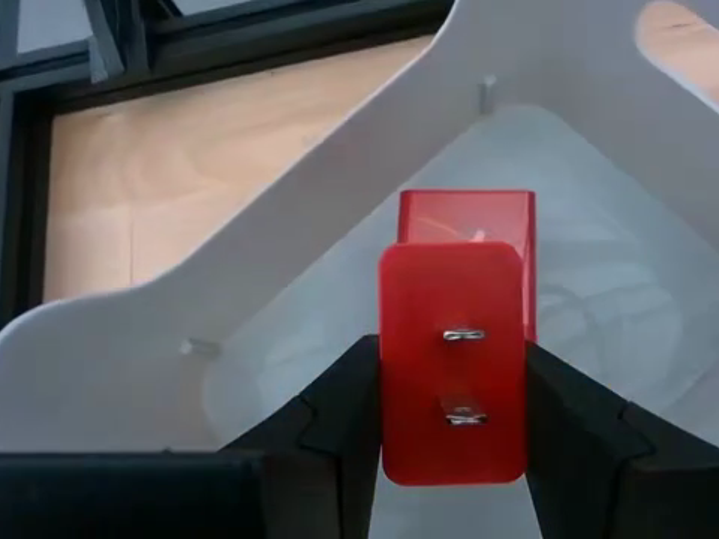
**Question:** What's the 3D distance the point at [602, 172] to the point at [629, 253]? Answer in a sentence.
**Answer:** The 3D distance between the point at [602, 172] and the point at [629, 253] comes to 33 millimeters.

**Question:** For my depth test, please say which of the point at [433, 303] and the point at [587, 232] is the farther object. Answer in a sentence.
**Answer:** As for the point at [433, 303] and the point at [587, 232], the farther away is the point at [587, 232].

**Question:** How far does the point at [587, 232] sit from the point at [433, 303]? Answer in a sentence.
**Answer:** The segment joining the point at [433, 303] and the point at [587, 232] has a length of 114 millimeters.

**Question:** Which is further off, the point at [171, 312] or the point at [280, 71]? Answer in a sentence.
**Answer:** In terms of distance to the camera, between the point at [171, 312] and the point at [280, 71] the larger belongs to the point at [280, 71].

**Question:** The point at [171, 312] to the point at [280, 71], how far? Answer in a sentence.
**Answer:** Taking depth into account, the point at [171, 312] and the point at [280, 71] are 122 millimeters apart.

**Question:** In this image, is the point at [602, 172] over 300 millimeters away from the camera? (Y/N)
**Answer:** N

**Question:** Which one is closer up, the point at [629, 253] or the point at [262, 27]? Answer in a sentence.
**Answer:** Weighing the point at [629, 253] against the point at [262, 27] for camera distance, the nearer is the point at [629, 253].

